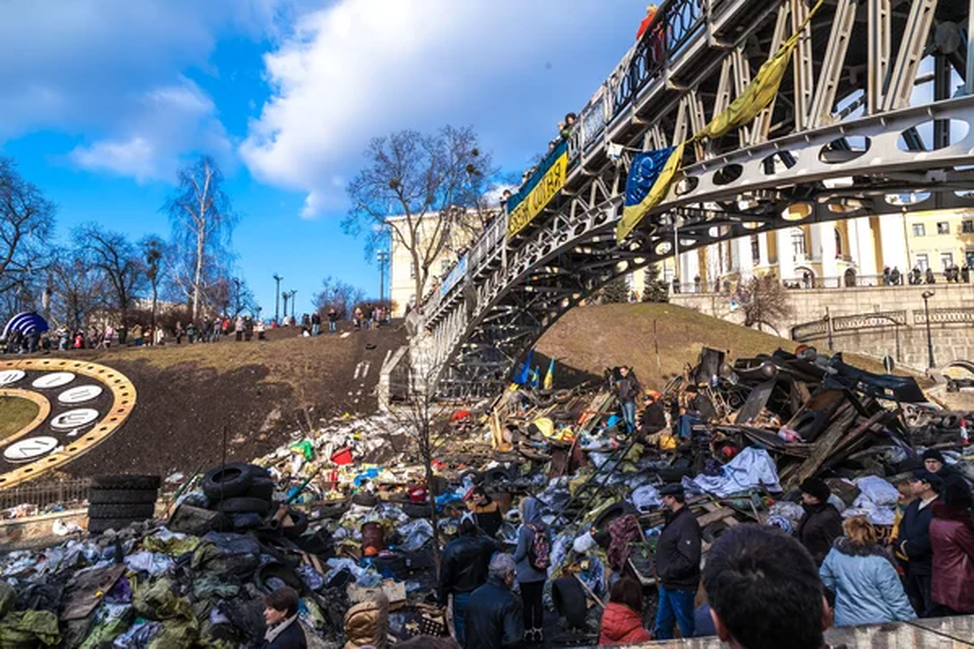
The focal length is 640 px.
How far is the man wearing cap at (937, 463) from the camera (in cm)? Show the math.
Edge pixels: (924, 451), (950, 476)
True size: about 33.8 cm
Size in the image = sqrt((950 - 924)^2 + (476 - 451)^2) = 36 px
Distance = focal length * true size / size in the image = 640 * 33.8 / 36 = 600.9 cm
